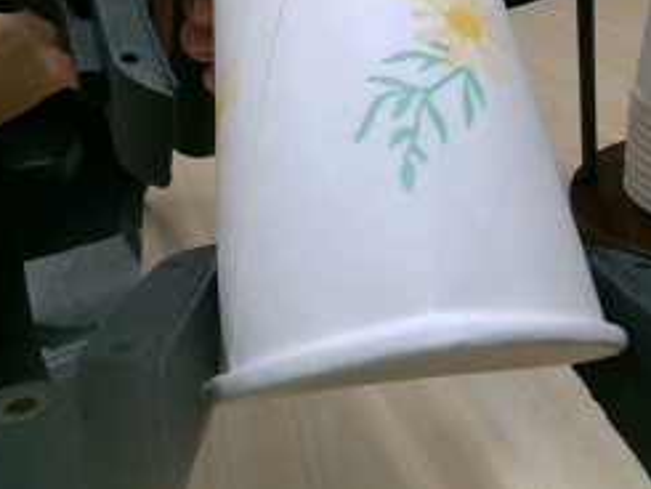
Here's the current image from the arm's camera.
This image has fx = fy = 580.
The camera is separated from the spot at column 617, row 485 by 15 centimeters.
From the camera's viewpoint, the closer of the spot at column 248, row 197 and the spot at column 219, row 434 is the spot at column 248, row 197.
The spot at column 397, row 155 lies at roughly 6 centimeters from the camera.
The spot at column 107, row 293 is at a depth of 147 centimeters.
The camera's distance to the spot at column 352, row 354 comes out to 6 centimeters.
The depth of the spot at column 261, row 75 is 7 centimeters.
